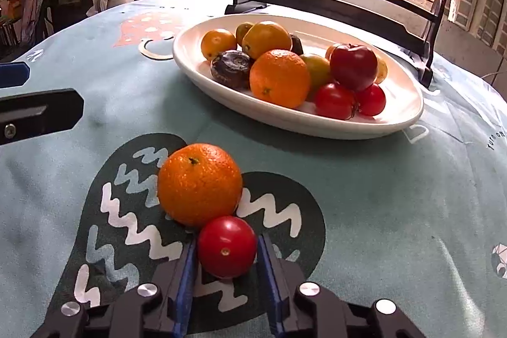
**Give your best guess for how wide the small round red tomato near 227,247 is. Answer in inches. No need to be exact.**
Roughly 1 in.

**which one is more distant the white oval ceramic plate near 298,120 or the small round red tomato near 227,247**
Looks like the white oval ceramic plate.

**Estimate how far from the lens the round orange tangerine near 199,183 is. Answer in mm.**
117 mm.

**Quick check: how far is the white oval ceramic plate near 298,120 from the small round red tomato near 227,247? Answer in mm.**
Looks like 86 mm.

